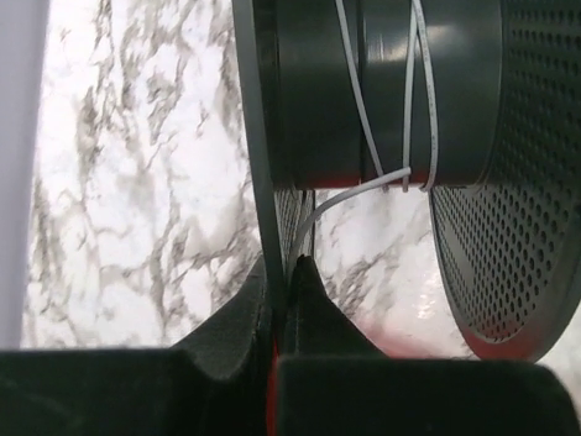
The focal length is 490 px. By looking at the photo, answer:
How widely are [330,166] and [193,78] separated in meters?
0.343

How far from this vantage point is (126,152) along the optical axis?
0.512 m

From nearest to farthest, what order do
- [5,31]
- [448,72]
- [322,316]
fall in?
[322,316], [448,72], [5,31]

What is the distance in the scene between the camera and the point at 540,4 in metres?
0.120

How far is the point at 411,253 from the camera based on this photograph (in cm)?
39.6

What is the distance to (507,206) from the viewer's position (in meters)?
0.138

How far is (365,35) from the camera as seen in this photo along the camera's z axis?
0.454 feet

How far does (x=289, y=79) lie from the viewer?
138 millimetres

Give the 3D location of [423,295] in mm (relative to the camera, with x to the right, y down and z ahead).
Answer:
(110, 64, 398)

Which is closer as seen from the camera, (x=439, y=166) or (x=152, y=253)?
(x=439, y=166)

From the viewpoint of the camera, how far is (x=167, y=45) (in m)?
0.468

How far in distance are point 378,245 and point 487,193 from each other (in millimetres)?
259

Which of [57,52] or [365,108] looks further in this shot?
[57,52]

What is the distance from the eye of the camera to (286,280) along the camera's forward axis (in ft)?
0.370

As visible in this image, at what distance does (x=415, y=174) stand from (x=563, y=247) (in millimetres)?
57

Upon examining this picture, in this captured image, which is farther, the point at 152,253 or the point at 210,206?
the point at 152,253

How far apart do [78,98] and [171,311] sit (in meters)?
0.253

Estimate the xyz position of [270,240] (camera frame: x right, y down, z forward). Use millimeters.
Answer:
(-4, 5, 107)

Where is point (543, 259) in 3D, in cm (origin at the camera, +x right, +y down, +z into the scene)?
(6.4, 1.1, 12.0)

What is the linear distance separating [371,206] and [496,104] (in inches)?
10.38

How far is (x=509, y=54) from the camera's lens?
0.441 ft

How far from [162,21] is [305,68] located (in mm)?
382

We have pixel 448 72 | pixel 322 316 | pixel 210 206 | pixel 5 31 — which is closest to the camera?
pixel 322 316
